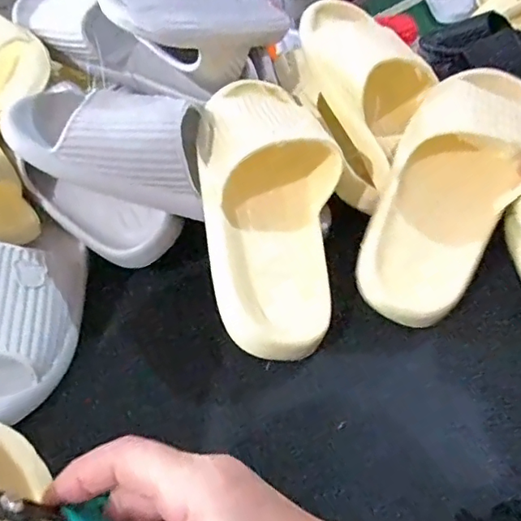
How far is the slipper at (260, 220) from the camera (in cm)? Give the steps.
Opposite edges: (269, 83), (269, 360)
Physical size across the view ≈ 21.4 cm
Apparent size = 360 − 83 = 277 px
Focal length ≈ 530 px
Depth = focal length × physical size ÷ apparent size = 530 × 21.4 ÷ 277 = 40.9 cm
